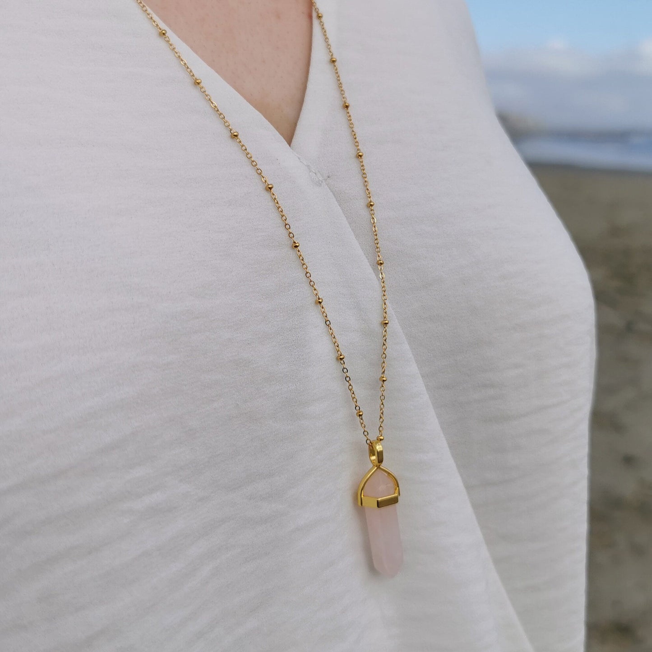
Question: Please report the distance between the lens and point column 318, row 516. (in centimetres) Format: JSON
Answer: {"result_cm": 27}

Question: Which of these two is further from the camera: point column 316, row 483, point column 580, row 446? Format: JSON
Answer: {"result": "point column 580, row 446"}

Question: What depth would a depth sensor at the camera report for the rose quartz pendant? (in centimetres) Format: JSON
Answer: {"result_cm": 28}

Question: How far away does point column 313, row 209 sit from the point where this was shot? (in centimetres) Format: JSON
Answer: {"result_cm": 28}

